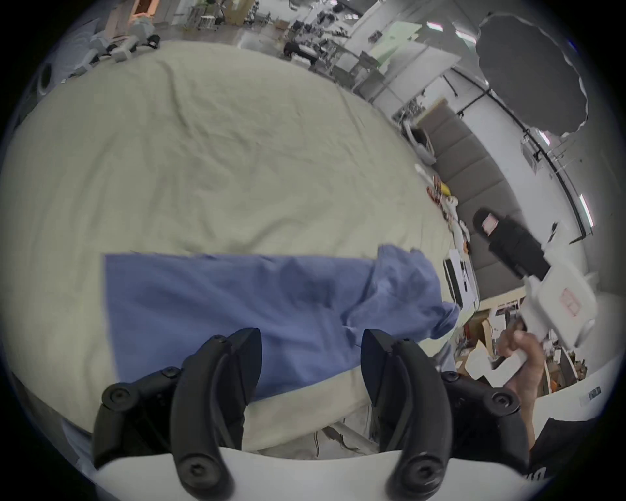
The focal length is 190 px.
**How far away does point (395,208) sit from the point where this was shot? In cm, please.**
38.2 cm

**ok so point (406,154) and point (211,149), which one is further away from the camera in this shot**
point (406,154)

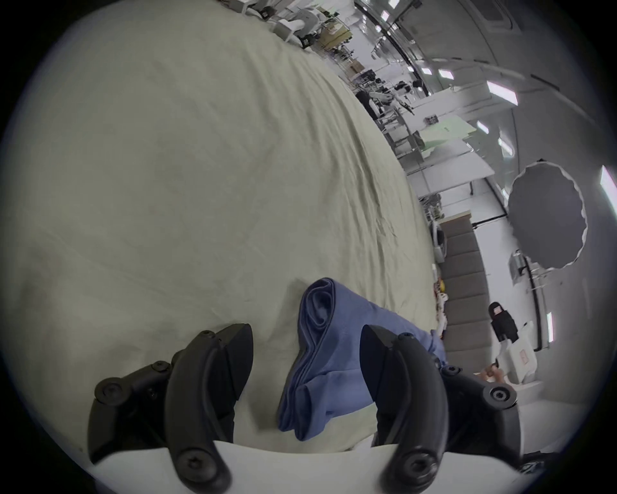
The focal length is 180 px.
**How far away does point (423,181) sit from the point where this was shot? In cm, please.**
280.4 cm

**ok so point (249,390) and point (276,242), which one is further away from the camera in this shot**
point (276,242)

